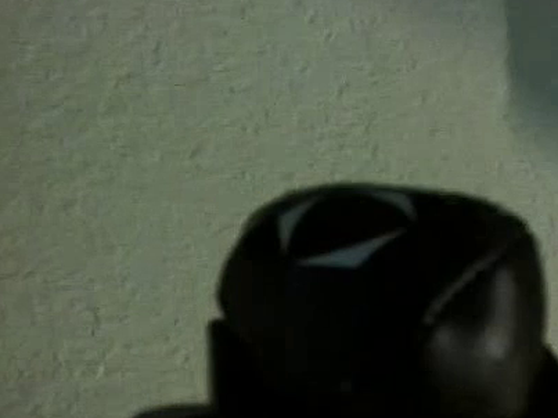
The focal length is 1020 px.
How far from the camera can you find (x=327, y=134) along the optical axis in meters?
0.43

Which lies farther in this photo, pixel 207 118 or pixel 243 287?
pixel 207 118

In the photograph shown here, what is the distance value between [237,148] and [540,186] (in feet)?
0.48

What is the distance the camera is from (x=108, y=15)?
1.360 feet

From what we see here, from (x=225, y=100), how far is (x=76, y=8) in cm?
7.0

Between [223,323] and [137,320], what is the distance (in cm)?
20.5

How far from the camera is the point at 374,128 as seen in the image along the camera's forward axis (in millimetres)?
444

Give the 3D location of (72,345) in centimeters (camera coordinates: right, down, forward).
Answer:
(-7.1, 4.7, 34.0)

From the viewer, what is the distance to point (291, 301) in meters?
0.14

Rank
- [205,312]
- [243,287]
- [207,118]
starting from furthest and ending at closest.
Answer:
[207,118], [205,312], [243,287]

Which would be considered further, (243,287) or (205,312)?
(205,312)

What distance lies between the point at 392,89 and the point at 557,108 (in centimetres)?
8.9

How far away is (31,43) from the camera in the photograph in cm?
39.3

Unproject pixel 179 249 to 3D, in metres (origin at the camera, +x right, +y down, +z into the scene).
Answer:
(-0.037, 0.015, 0.376)

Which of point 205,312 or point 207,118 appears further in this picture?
point 207,118

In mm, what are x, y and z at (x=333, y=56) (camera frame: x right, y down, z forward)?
(23, -67, 454)

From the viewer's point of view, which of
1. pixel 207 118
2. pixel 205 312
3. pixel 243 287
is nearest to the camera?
pixel 243 287

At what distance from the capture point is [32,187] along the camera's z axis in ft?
1.19

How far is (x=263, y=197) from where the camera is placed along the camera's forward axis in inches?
15.88

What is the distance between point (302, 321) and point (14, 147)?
0.843ft

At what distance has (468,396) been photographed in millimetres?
132

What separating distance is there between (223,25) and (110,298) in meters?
0.14

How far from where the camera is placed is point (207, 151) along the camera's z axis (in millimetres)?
402
